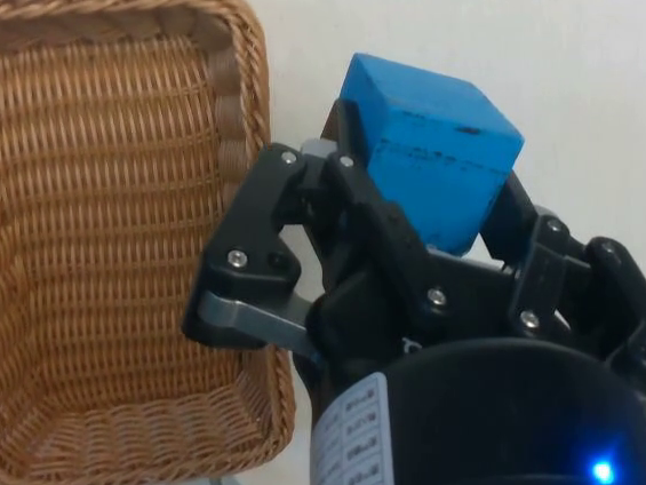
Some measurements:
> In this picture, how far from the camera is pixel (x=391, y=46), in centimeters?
~42.3 centimeters.
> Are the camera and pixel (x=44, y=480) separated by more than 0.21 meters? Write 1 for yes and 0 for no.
1
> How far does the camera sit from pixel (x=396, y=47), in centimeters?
~42.4 centimeters.
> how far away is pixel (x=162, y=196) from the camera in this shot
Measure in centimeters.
~42.3 centimeters.
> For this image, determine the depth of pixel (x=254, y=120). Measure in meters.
~0.363 meters.
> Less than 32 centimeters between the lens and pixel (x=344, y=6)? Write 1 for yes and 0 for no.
0
